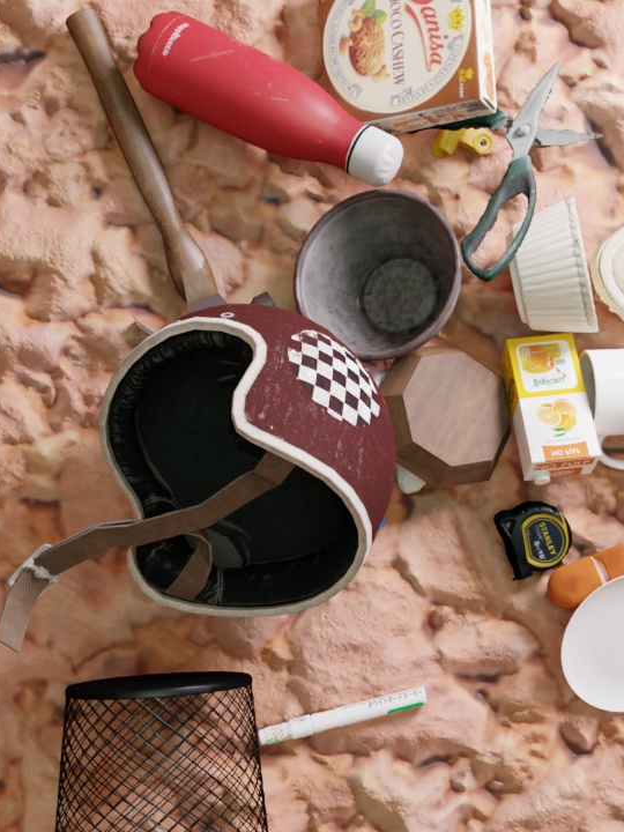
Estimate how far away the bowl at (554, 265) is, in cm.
90.0
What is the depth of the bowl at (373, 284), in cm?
89.4
